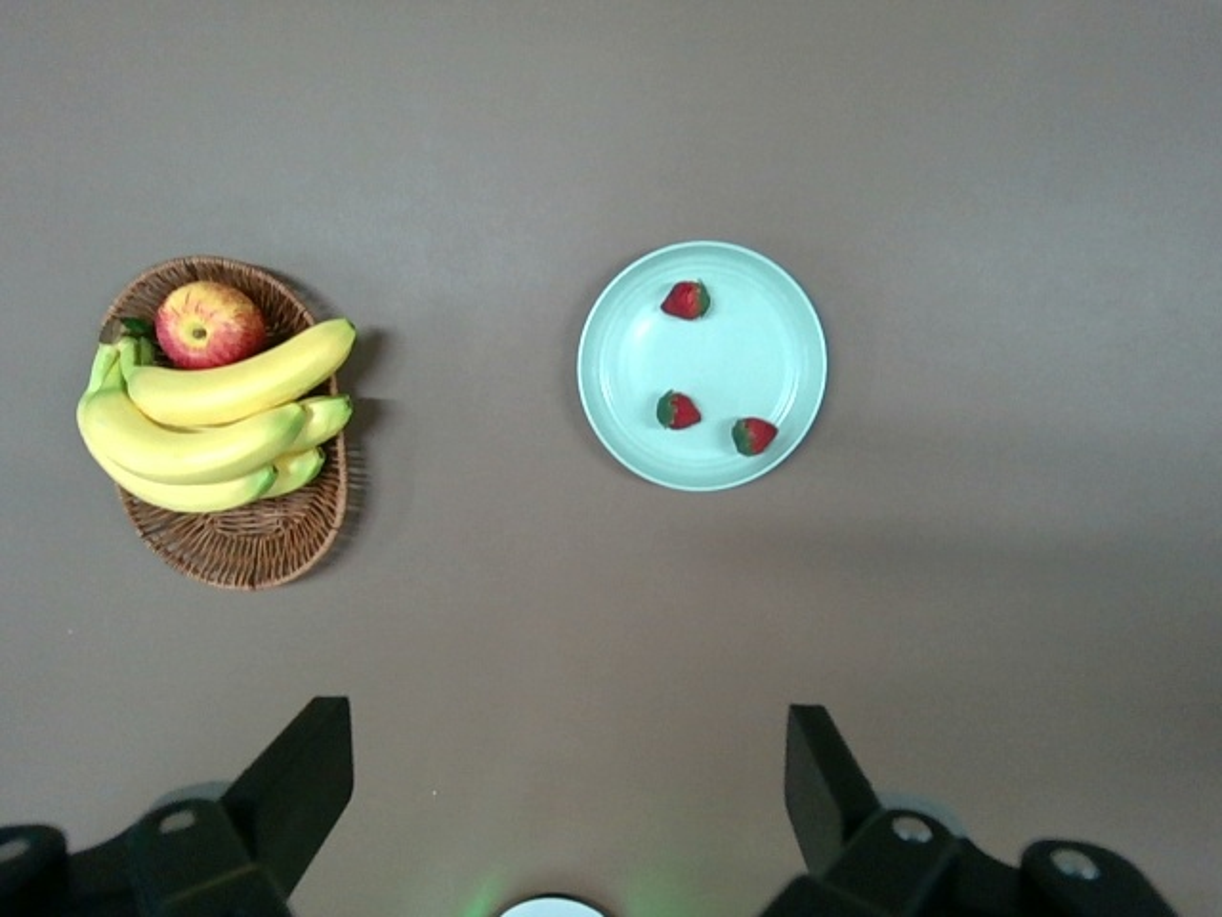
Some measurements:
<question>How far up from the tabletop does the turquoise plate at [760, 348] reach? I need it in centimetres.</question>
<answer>1.9cm</answer>
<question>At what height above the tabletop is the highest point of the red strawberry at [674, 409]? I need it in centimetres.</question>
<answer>3.1cm</answer>
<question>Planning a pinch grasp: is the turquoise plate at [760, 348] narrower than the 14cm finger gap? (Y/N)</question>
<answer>N</answer>
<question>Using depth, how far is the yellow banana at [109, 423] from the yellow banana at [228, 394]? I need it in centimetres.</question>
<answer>9.5cm</answer>
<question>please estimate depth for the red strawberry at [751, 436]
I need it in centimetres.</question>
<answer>59.0cm</answer>
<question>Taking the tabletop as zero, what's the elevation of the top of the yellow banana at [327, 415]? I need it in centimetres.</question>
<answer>6.5cm</answer>
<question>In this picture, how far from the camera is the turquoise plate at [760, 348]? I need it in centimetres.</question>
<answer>60.7cm</answer>
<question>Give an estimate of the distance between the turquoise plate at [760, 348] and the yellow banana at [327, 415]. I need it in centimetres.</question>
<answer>35.1cm</answer>
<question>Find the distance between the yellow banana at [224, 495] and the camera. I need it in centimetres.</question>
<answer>56.9cm</answer>
